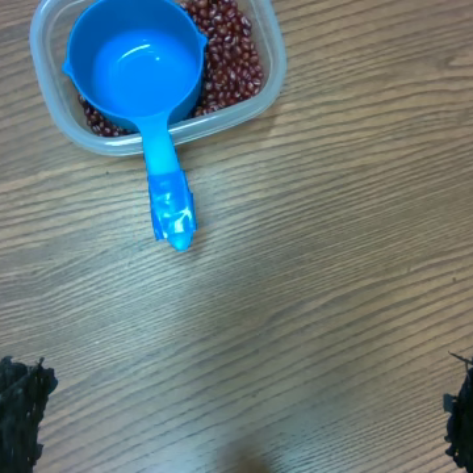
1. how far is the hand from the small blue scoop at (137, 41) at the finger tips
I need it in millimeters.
about 300 millimeters
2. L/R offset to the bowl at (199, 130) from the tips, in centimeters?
3.9 centimeters to the left
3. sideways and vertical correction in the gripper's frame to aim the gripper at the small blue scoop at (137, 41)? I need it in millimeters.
90 millimeters to the left, 71 millimeters up
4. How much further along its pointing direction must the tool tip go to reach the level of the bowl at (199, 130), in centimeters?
about 21.9 centimeters
